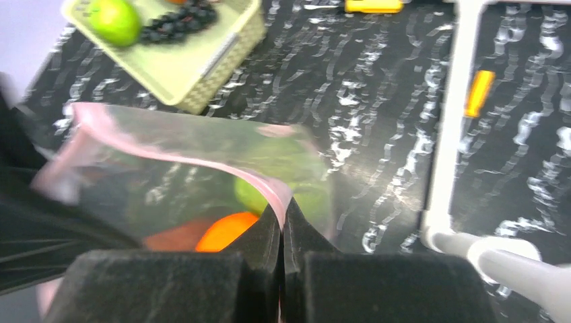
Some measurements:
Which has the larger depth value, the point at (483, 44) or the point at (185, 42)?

The point at (185, 42)

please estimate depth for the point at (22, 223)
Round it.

About 5 inches

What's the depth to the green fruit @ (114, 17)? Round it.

About 19 inches

